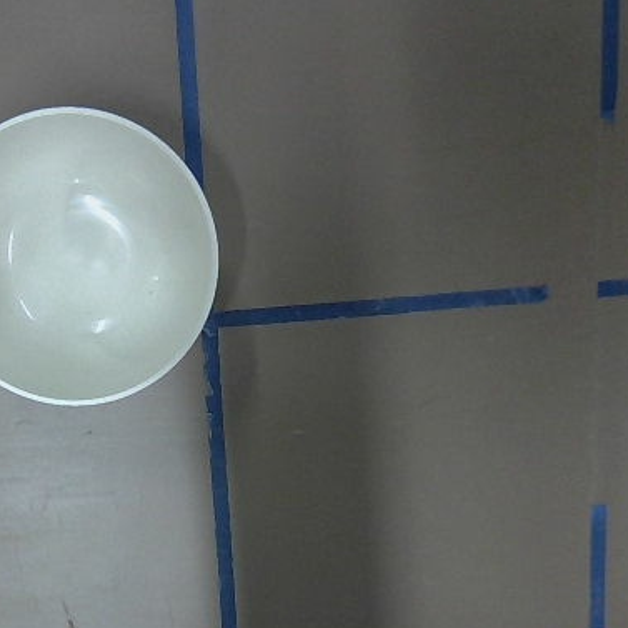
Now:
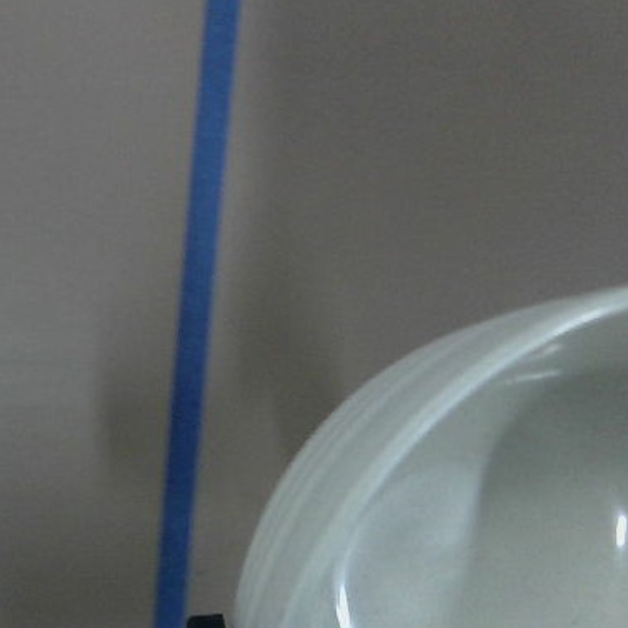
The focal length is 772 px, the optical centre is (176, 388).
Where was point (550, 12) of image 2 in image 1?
out of view
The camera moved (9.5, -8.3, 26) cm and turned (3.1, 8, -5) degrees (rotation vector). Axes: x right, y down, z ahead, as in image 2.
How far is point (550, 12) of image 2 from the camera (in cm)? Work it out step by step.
Same point in image 1: out of view, so can't triangulate
Depth: about 22.0 cm
